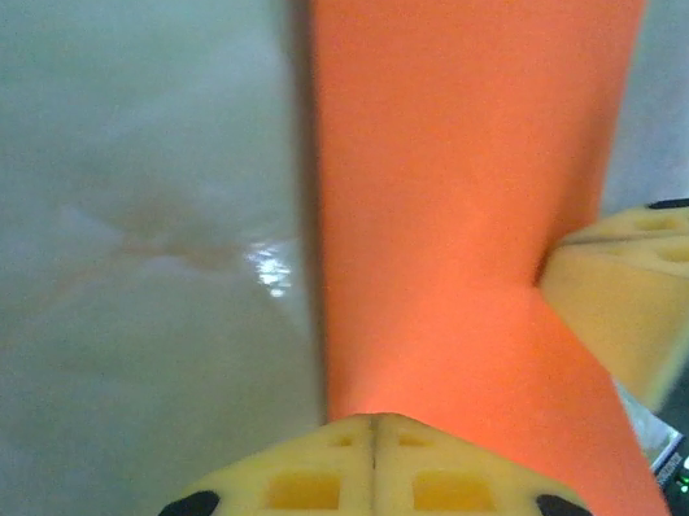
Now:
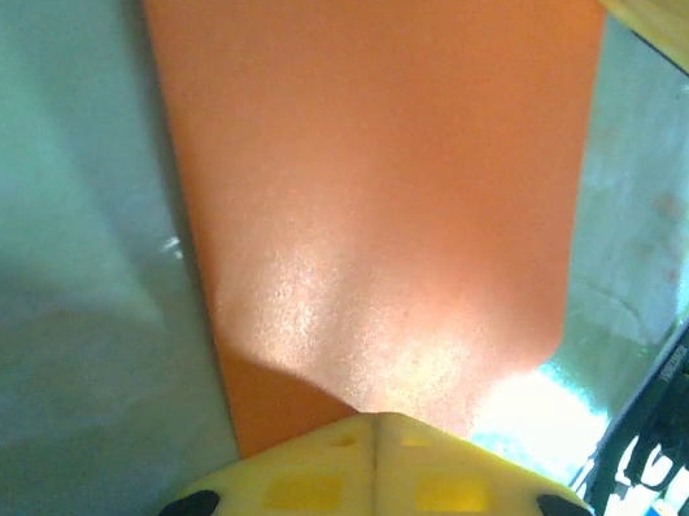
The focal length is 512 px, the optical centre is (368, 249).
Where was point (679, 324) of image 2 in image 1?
[673, 436]
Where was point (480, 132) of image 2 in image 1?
[502, 386]
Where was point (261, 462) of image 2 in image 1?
on the gripper
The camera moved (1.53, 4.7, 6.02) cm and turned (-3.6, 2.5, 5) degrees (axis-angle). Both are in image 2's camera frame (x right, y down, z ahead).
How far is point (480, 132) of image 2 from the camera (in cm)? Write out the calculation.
Match in image 1: (502, 386)
Lens distortion: small
With the camera's turn undone = (502, 386) rotated by (3.6, -2.5, -5) degrees = (486, 340)
Disparity in y = 340 - 132 = 208 px
Pixels from centre = 340 - 249 = 91 px
Depth = (focal length * move down - pixels from centre * move ahead) / disparity = (512 * 4.7 - 91 * 6.02) / 208 = (2406.4 - 547.82) / 208 = 1858.58 / 208 = 8.9 cm
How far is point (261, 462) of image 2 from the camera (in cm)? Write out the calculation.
Match in image 1: it moves with the camera, so can't triangulate
Estimated depth ~ 7.2 cm
